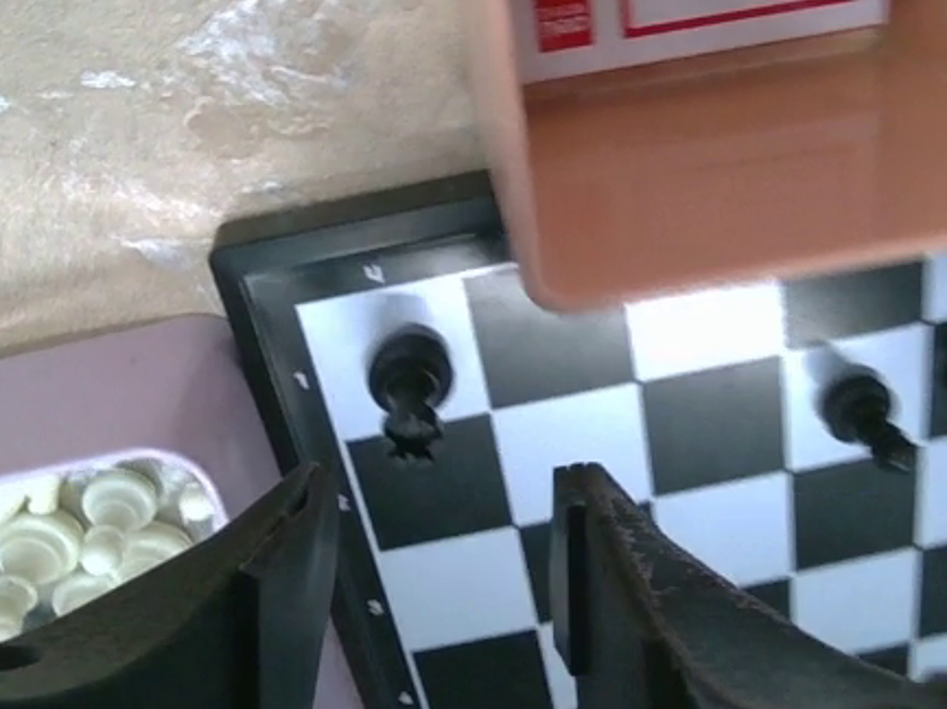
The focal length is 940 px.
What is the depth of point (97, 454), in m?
0.154
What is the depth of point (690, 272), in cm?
10.9
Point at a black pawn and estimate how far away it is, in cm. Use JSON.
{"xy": [856, 403], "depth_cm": 20.2}
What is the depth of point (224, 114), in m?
0.180
